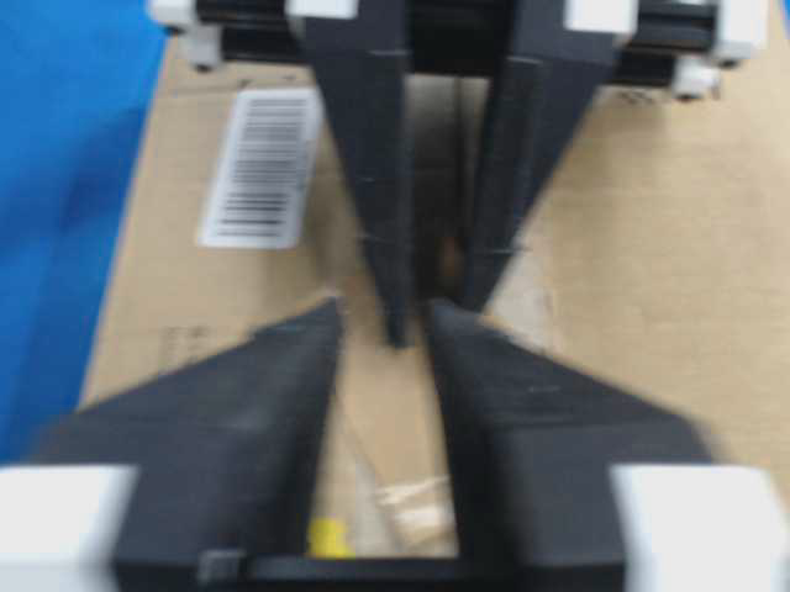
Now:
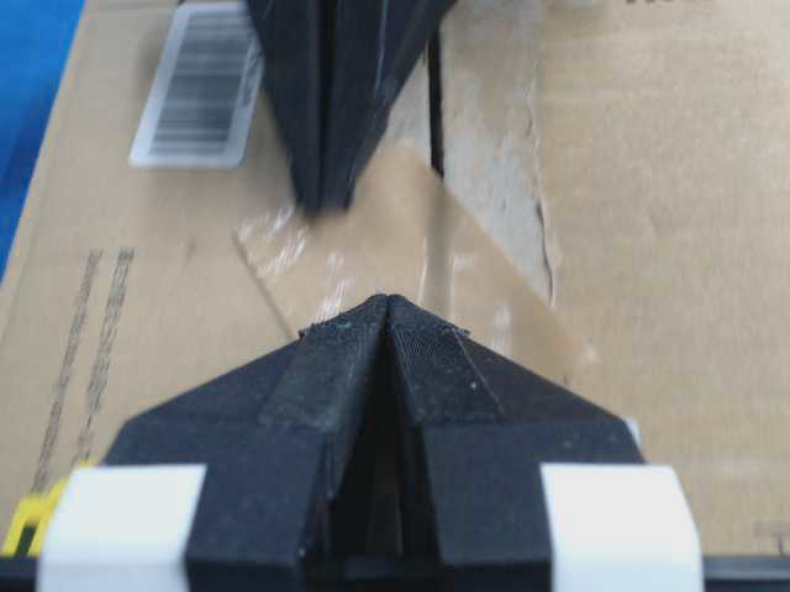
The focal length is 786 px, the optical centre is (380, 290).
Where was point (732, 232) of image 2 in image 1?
[707, 325]
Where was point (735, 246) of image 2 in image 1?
[708, 336]
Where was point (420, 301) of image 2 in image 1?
hidden
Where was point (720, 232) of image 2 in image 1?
[697, 324]
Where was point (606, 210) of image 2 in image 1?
[603, 302]
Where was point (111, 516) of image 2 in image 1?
on the gripper
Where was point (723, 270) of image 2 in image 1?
[698, 358]
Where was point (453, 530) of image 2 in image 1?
on the gripper
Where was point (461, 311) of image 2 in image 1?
hidden
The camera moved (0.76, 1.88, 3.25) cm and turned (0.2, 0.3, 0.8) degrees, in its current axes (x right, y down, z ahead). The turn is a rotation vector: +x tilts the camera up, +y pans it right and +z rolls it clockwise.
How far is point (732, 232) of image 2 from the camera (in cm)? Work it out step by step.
Same point in image 1: (707, 325)
Lens distortion: small
With the camera's turn undone = (707, 325) rotated by (-0.2, -0.3, -0.8) degrees = (703, 323)
Disparity in y = 323 − 232 = 91 px
Pixels from centre = 323 − 290 = 33 px
Depth = (focal length × move down − pixels from centre × move ahead) ÷ disparity = (786 × 1.88 − 33 × 3.25) ÷ 91 = (1477.68 − 107.25) ÷ 91 = 1370.43 ÷ 91 = 15.1 cm
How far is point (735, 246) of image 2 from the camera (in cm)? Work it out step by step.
Same point in image 1: (708, 336)
Lens distortion: small
With the camera's turn undone = (708, 336) rotated by (-0.2, -0.3, -0.8) degrees = (704, 334)
Disparity in y = 334 − 246 = 88 px
Pixels from centre = 334 − 290 = 44 px
Depth = (focal length × move down − pixels from centre × move ahead) ÷ disparity = (786 × 1.88 − 44 × 3.25) ÷ 88 = (1477.68 − 143) ÷ 88 = 1334.68 ÷ 88 = 15.2 cm
